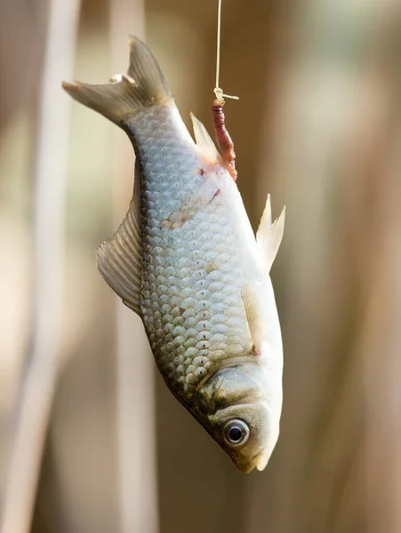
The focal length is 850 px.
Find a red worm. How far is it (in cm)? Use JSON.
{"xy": [224, 139], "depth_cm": 22.6}
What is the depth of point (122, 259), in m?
0.237
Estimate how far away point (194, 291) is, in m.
0.227
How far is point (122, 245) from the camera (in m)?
0.238
